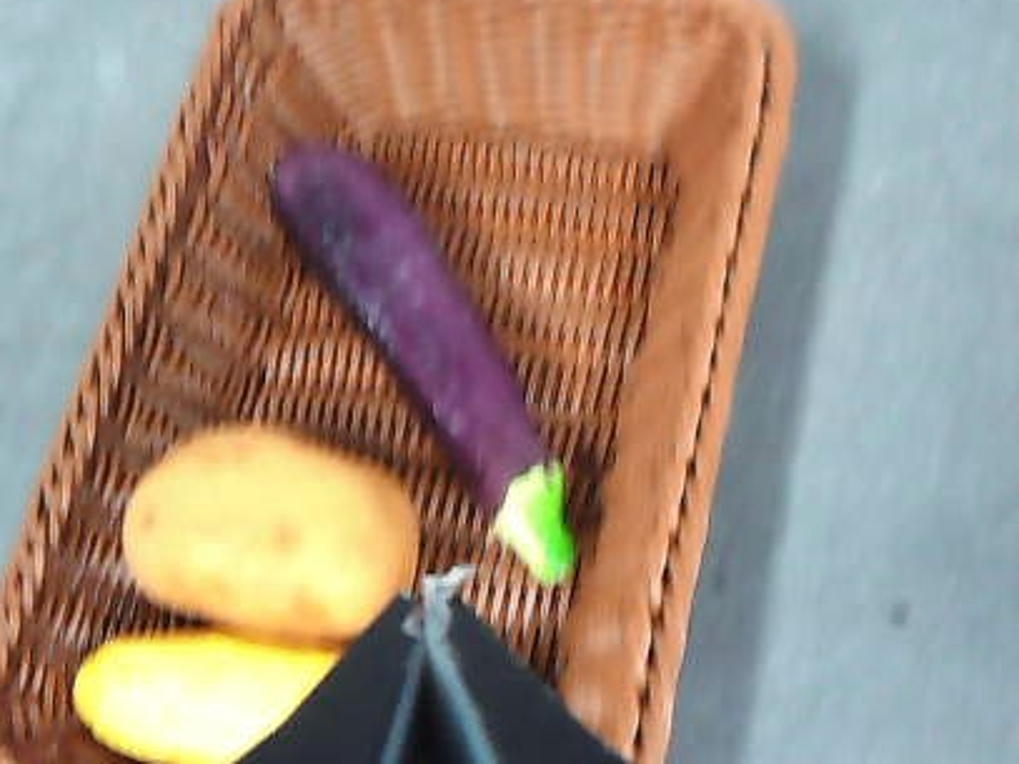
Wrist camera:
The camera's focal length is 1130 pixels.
**Which side of the image would the purple eggplant move toward on its way to the yellow corn cob, the left or the right?
a. left
b. right**
a

**Along the horizontal axis of the image, is the basket seen at column 719, row 354 left or right of the yellow corn cob?
a. left
b. right**
b

**For the brown potato seen at column 271, row 532 to reach the location of the purple eggplant seen at column 416, row 321, what distances along the camera's left/right, up/down and forward/back are needed?
a. 3.9 cm right, 6.1 cm down and 4.0 cm forward
b. 3.9 cm left, 6.1 cm down and 4.0 cm forward
c. 3.9 cm right, 6.1 cm up and 4.0 cm forward
d. 3.9 cm left, 6.1 cm up and 4.0 cm forward**
c

**Is the purple eggplant too wide to grasp if the fingers open to 1 cm?
a. Yes
b. No**
a

**To land on the brown potato, should the yellow corn cob move up or down on screen?
a. up
b. down**
a

